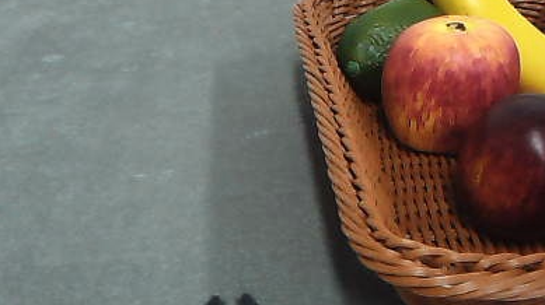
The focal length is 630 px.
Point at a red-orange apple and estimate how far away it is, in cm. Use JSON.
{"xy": [449, 83], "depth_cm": 31.5}
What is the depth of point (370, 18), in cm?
39.1
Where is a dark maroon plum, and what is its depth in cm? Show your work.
Pixel: (535, 167)
Edge pixels: (535, 94), (535, 239)
Apparent size = 239 - 94 = 145 px
Actual size ≈ 6.2 cm
Distance from the camera = focal length × actual size / apparent size = 630 × 6.2 / 145 = 26.9 cm
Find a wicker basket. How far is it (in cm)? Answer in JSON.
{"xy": [432, 274], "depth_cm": 20.7}
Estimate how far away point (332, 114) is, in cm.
30.0
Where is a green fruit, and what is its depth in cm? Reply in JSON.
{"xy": [380, 38], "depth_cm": 37.8}
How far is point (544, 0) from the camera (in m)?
0.43
